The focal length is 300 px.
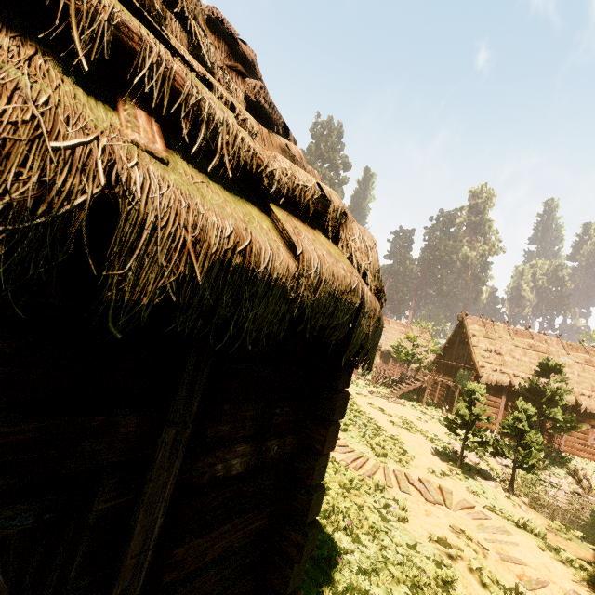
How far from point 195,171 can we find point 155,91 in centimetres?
36

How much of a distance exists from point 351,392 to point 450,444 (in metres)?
6.38

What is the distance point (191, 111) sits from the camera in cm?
149

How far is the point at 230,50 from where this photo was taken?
3475mm

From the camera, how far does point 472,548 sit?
269 inches

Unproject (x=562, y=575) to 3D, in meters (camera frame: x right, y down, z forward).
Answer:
(6.48, 6.77, 7.26)

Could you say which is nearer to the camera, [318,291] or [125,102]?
[125,102]

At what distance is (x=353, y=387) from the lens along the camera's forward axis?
72.8 feet

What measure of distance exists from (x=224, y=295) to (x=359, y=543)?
635 cm

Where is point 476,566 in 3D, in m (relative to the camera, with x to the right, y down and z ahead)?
(3.85, 5.79, 6.40)

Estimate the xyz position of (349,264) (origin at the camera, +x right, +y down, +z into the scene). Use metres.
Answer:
(0.44, -0.28, 2.55)

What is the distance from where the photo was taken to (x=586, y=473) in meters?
15.8

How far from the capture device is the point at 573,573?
7.56 m

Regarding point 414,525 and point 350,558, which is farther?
point 414,525

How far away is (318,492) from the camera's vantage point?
330 cm

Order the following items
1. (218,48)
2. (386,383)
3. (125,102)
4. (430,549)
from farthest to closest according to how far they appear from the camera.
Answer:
(386,383) > (430,549) > (218,48) > (125,102)

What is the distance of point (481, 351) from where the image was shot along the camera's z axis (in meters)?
21.6

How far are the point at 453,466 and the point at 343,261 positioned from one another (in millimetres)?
13953

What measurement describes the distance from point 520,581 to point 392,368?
114ft

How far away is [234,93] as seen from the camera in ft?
8.68

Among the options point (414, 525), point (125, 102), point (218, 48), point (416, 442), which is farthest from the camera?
point (416, 442)

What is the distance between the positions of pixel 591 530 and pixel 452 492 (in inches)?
312

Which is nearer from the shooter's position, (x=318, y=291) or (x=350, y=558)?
(x=318, y=291)
